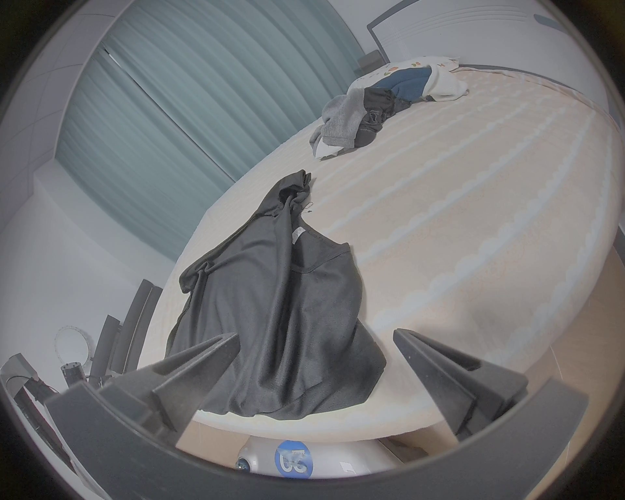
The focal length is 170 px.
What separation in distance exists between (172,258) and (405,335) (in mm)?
2900

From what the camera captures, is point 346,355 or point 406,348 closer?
point 406,348

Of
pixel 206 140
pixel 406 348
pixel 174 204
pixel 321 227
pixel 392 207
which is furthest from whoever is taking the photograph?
pixel 174 204

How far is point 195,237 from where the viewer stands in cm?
94.6

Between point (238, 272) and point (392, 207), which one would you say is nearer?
point (392, 207)

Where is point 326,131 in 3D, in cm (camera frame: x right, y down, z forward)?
(3.3, -27.8, 34.4)

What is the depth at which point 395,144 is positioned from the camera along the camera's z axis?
0.910 ft

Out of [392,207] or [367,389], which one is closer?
[367,389]

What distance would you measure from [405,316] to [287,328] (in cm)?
12.0

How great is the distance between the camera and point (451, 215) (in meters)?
0.143

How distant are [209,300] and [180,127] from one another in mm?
1711

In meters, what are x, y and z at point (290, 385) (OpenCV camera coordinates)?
(-0.020, 0.128, 0.132)

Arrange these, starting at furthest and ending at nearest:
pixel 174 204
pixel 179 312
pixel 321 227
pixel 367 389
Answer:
pixel 174 204 → pixel 179 312 → pixel 321 227 → pixel 367 389

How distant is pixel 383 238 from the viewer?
18.0cm

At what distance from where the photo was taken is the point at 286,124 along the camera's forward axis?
4.144 ft

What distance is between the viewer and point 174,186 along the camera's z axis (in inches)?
55.31

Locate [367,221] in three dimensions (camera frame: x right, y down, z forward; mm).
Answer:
(71, -37, 210)

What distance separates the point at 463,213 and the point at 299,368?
225 millimetres

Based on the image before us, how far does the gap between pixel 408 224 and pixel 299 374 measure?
0.190 meters

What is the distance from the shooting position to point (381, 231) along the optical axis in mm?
189

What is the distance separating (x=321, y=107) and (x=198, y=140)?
114.6cm

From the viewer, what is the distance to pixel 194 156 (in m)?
1.271

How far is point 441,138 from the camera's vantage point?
0.212 meters
